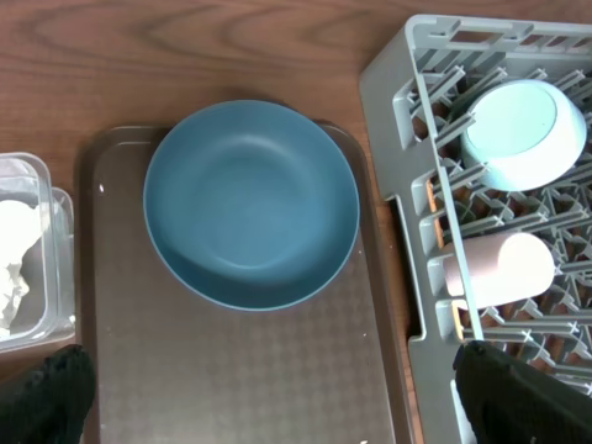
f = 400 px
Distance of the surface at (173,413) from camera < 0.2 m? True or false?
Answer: false
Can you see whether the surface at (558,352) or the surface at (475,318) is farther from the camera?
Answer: the surface at (558,352)
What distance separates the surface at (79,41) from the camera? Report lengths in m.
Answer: 0.408 m
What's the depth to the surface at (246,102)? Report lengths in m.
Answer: 0.389 m
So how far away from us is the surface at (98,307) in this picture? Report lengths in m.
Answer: 0.351 m
